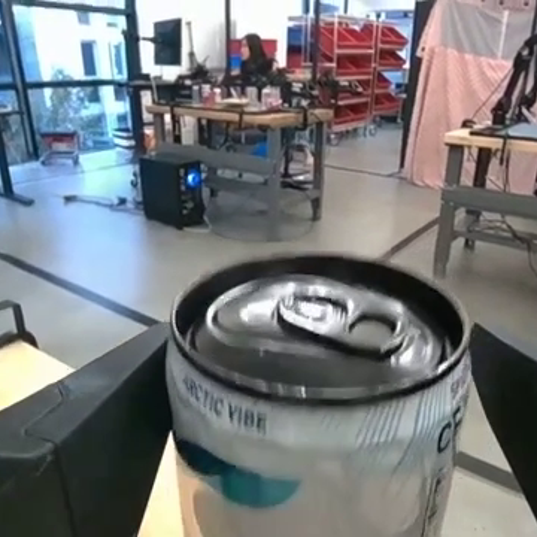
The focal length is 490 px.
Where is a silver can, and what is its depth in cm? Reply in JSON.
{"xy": [319, 363], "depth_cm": 8.2}
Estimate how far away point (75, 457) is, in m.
0.063
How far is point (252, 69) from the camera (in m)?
3.388
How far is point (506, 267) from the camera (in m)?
2.912
